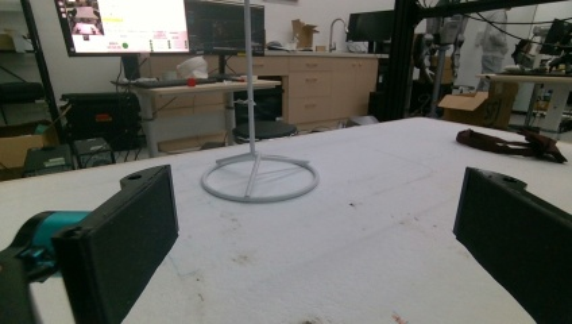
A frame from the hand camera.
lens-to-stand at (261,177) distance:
354 mm
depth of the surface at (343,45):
3574 mm
